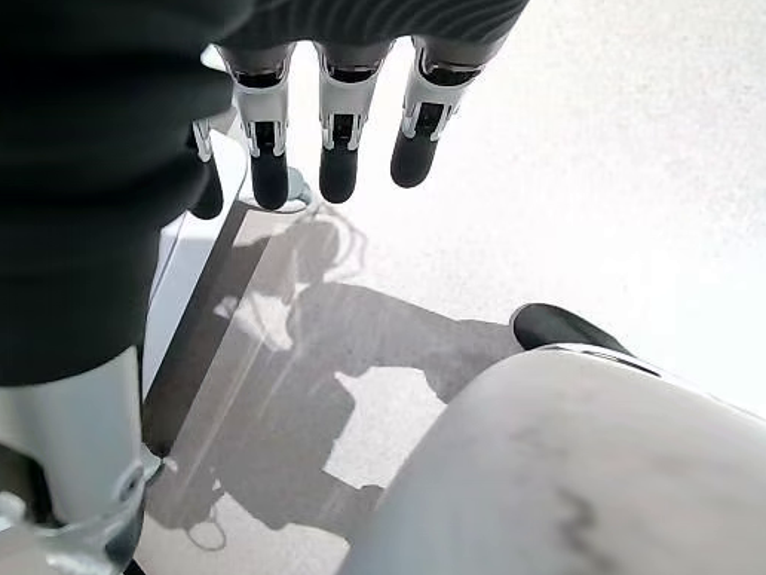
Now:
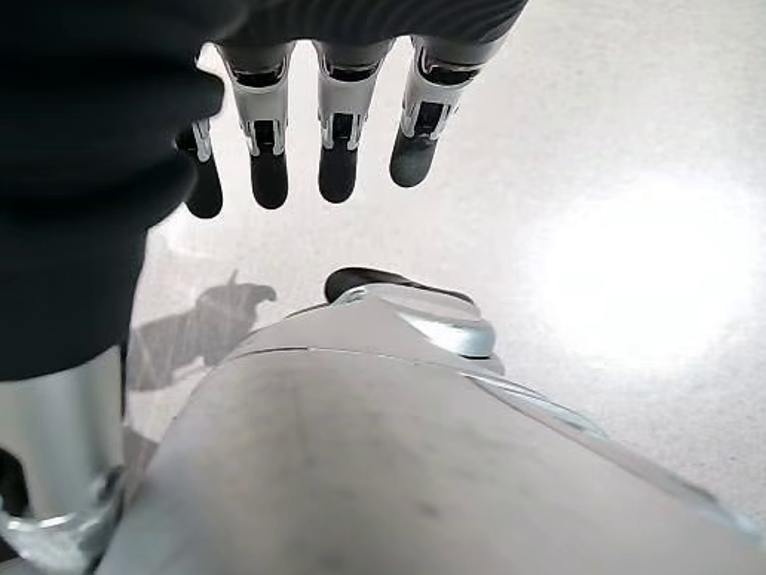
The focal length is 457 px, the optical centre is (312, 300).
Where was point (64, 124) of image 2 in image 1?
on the gripper
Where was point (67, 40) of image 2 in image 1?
on the gripper
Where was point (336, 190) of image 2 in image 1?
on the gripper
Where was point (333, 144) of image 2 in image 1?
on the gripper
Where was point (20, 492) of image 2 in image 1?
on the gripper
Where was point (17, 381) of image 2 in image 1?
on the gripper
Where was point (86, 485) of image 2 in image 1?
on the gripper
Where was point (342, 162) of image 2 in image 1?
on the gripper
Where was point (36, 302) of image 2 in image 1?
on the gripper
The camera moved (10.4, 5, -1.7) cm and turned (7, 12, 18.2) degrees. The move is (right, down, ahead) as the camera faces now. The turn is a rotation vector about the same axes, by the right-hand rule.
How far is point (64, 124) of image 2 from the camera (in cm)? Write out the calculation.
Same point in image 1: it moves with the camera, so can't triangulate
Depth by eye ≈ 4.3 cm
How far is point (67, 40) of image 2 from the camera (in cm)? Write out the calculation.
Same point in image 1: it moves with the camera, so can't triangulate
Depth by eye ≈ 4.2 cm
